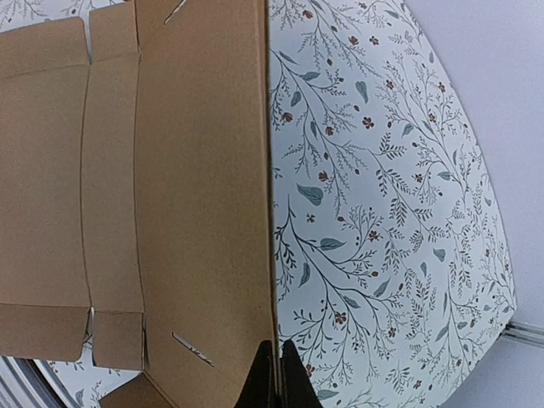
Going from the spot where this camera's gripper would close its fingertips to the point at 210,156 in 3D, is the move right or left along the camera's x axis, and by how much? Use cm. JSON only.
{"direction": "left", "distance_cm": 3.4}

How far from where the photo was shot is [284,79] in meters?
0.32

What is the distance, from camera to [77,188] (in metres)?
0.24

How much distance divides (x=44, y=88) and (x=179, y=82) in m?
0.20

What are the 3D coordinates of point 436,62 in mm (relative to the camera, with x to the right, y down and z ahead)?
(283, -243, 408)

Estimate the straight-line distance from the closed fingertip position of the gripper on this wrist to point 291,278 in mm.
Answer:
214

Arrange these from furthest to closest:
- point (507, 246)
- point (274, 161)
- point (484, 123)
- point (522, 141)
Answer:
point (507, 246), point (484, 123), point (522, 141), point (274, 161)

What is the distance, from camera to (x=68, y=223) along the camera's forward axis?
0.24 meters

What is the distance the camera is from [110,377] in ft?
0.78

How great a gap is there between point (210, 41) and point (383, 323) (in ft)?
1.19

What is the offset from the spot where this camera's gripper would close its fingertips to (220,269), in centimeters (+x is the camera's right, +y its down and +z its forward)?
(-2.8, -1.9, 5.0)

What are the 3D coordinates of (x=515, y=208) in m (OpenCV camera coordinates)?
(0.442, 0.011, 0.402)

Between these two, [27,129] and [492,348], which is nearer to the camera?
[27,129]

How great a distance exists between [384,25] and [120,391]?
0.59 m

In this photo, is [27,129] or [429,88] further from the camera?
[429,88]

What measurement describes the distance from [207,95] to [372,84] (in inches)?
11.40

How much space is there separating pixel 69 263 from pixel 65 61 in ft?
0.71

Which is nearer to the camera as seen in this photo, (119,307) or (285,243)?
(119,307)

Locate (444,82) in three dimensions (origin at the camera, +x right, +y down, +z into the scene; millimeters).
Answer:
(293, -207, 409)

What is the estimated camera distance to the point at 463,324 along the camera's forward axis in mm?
387

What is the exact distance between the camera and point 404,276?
350mm

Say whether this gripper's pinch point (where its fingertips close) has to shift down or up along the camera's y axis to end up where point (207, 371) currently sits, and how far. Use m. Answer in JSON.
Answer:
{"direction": "down", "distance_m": 0.057}

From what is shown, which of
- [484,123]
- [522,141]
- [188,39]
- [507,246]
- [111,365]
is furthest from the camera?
[507,246]

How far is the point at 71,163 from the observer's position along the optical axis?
0.789 ft

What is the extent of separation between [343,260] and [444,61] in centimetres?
39.6

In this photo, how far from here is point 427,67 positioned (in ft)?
1.31

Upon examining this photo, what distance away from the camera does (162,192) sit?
202mm
